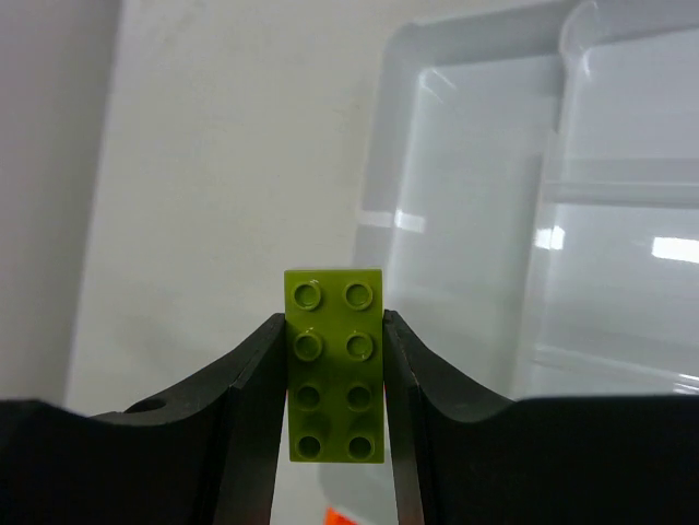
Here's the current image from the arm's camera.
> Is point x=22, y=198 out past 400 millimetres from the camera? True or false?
True.
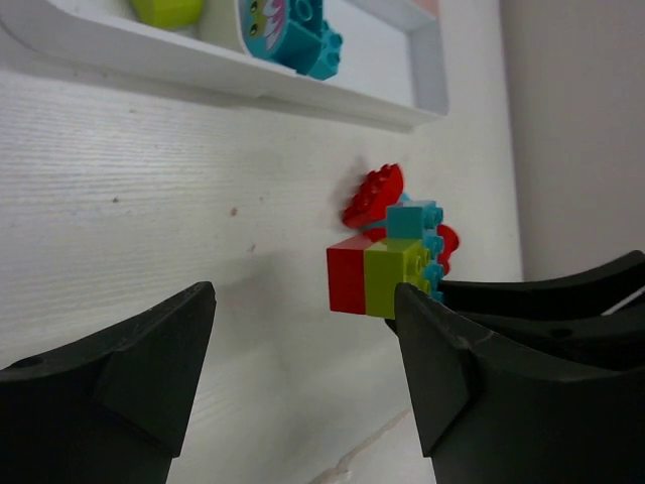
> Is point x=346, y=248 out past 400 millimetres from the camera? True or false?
False.
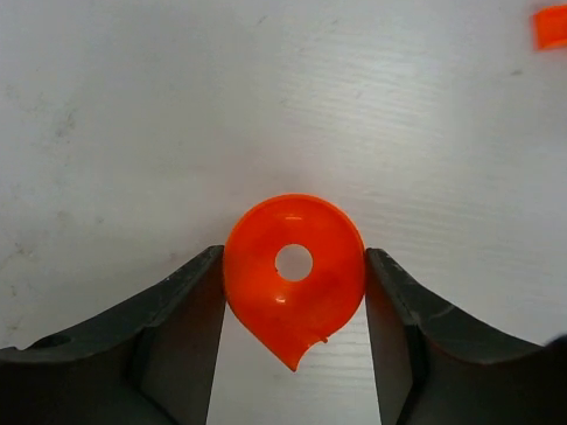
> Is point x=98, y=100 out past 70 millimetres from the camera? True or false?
True.
